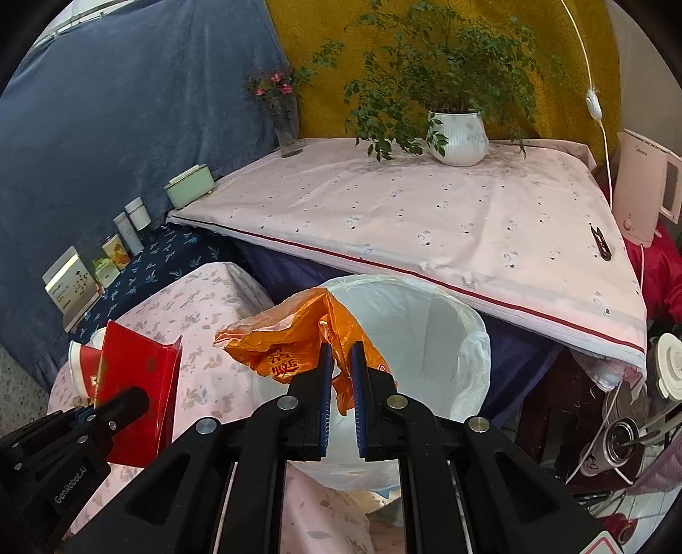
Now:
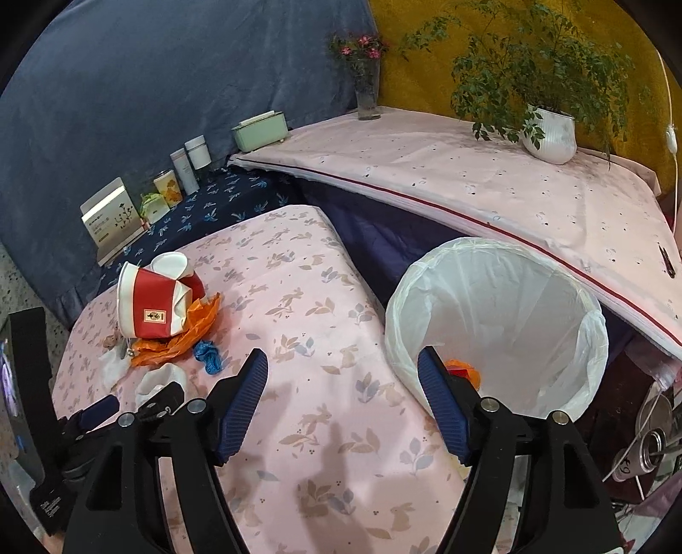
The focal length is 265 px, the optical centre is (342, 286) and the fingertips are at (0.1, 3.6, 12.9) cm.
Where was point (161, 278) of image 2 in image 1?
[96, 352]
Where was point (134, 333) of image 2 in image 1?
[87, 395]
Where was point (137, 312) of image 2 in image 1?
[86, 379]
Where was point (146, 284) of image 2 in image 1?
[88, 357]
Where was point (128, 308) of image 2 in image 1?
[79, 376]
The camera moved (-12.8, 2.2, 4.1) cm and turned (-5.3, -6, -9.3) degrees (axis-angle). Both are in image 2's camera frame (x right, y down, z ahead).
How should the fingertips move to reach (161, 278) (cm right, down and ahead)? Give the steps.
In image 1: (96, 352)
Lens distortion: too large to triangulate
Estimated depth ≈ 23.6 cm
Right of the camera ≈ -19.5 cm
Down from the camera ≈ -0.9 cm
From the fingertips = (right, down, depth) - fingertips = (-19.5, -0.9, 23.6) - (0.1, 3.6, 12.9) = (-19.6, -4.5, 10.7) cm
Would closing now pinch that exact spot? no
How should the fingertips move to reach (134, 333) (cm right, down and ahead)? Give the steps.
In image 1: (87, 395)
Lens distortion: too large to triangulate
Estimated depth ≈ 22.8 cm
Right of the camera ≈ -23.7 cm
Down from the camera ≈ 5.4 cm
From the fingertips = (right, down, depth) - fingertips = (-23.7, 5.4, 22.8) - (0.1, 3.6, 12.9) = (-23.8, 1.8, 9.9) cm
Would closing now pinch that exact spot? no
